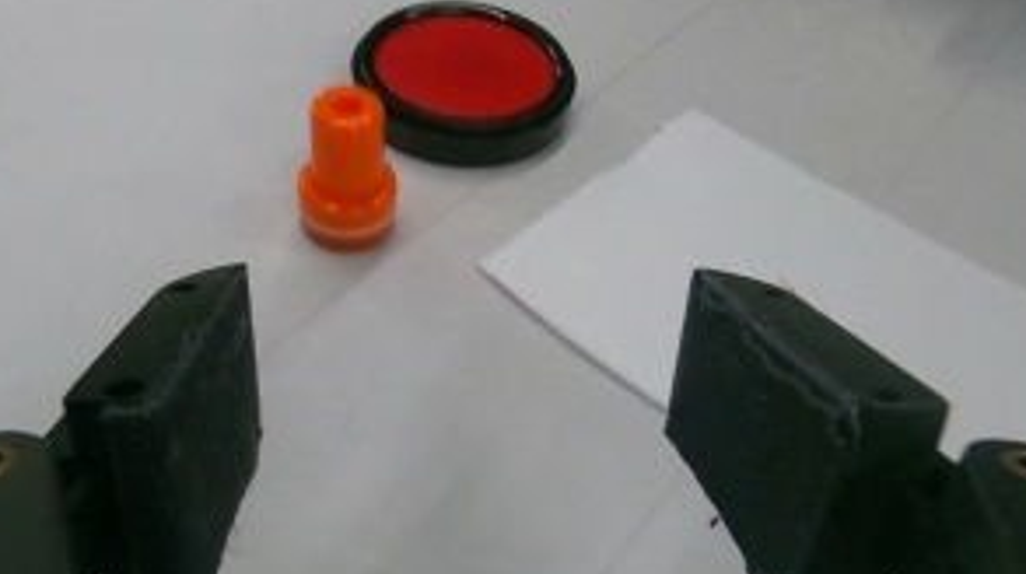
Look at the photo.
Give me the longest visible dimension of the stamp.
4.0 cm
Tell me how far into the scene the stamp sits, measured from the camera.
18.7 cm
Measure the width of the stamp from the image.
2.2 cm
